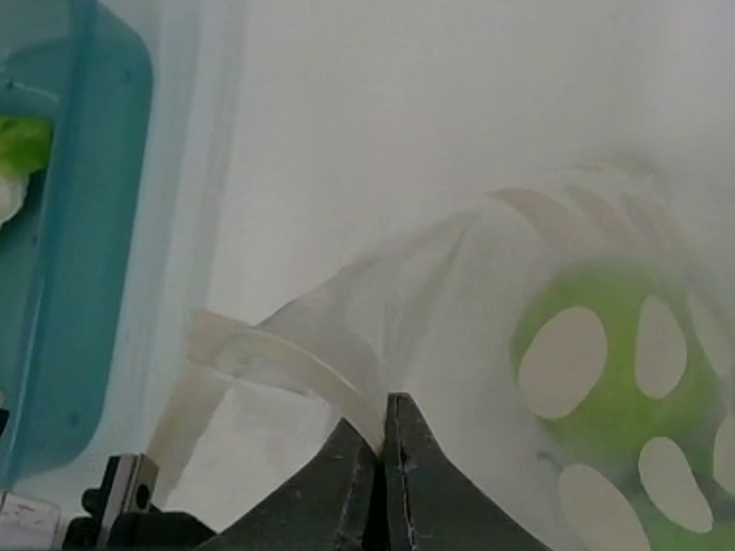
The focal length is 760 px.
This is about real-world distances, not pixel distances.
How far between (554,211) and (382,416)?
0.26 meters

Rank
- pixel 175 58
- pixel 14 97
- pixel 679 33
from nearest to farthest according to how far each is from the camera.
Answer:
pixel 679 33 < pixel 175 58 < pixel 14 97

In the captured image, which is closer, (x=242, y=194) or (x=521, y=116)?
(x=521, y=116)

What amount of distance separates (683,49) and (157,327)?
341mm

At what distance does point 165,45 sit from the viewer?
519 millimetres

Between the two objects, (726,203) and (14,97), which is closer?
(726,203)

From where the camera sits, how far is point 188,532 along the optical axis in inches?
6.84

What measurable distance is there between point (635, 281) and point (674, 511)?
0.341ft

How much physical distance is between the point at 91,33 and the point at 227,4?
3.75 inches

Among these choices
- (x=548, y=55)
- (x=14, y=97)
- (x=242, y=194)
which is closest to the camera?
(x=548, y=55)

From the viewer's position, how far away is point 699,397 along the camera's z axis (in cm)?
32.2

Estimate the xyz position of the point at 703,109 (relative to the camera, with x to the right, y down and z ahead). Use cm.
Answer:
(15.2, -7.5, 33.7)

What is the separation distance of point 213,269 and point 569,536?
0.850 feet

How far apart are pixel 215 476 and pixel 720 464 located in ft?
0.88

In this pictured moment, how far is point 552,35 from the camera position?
0.38m

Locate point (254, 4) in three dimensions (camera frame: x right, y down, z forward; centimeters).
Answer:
(-7.0, -17.0, 48.4)

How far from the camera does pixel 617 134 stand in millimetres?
356

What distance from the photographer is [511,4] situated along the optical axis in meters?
0.39

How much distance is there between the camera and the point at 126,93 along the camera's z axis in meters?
0.50

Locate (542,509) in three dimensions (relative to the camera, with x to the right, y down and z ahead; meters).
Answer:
(0.081, 0.109, 0.345)

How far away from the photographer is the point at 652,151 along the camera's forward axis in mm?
346

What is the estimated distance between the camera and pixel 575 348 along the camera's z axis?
1.167 ft
